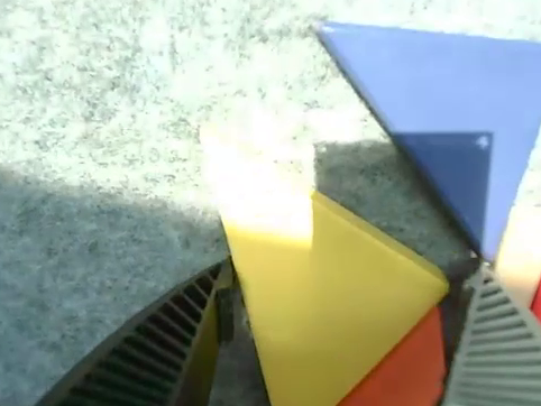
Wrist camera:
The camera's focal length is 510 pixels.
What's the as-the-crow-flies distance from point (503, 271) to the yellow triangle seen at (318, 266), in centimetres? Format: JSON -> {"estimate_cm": 4.5}
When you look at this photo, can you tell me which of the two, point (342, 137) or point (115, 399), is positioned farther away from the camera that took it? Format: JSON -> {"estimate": "point (342, 137)"}
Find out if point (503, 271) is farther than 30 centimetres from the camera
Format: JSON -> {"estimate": false}
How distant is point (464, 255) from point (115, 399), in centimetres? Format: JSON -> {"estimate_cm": 8.6}
